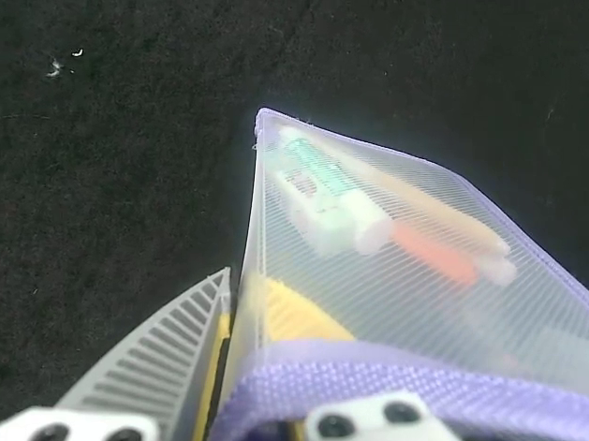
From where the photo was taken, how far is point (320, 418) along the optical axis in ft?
0.24

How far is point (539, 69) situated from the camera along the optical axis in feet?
0.96

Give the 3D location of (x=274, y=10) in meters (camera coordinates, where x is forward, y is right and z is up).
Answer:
(0.258, -0.012, 0.127)

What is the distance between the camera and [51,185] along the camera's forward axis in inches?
9.33

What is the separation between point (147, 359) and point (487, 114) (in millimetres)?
272

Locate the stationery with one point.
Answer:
[349,216]

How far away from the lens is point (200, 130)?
9.94 inches

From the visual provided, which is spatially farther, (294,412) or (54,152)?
(54,152)

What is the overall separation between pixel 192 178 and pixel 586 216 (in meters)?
0.27

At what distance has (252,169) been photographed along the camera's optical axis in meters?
0.26

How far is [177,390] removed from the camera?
84 mm

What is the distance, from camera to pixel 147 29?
0.24m

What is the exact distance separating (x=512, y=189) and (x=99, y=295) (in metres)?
0.27

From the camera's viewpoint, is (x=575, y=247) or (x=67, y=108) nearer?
(x=67, y=108)

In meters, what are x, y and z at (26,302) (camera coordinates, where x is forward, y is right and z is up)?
(0.237, -0.151, -0.046)

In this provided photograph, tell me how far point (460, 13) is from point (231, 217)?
7.84 inches

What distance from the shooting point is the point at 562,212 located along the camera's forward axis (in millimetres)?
303

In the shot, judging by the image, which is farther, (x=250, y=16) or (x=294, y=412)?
(x=250, y=16)
